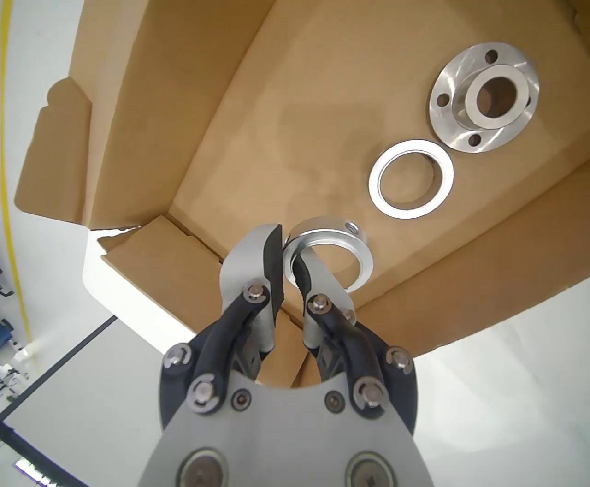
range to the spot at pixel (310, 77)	0.14m
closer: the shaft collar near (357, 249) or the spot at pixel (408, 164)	the shaft collar near (357, 249)
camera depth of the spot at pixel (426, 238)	0.16m
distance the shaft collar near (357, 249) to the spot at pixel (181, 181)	0.17m
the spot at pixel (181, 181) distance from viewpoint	0.20m
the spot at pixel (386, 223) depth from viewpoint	0.16m
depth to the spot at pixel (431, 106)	0.12m
